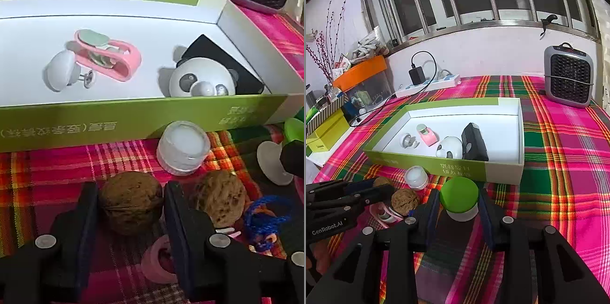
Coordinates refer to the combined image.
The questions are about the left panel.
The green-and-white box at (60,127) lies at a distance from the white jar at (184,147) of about 65mm.
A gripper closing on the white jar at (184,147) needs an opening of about 27mm.
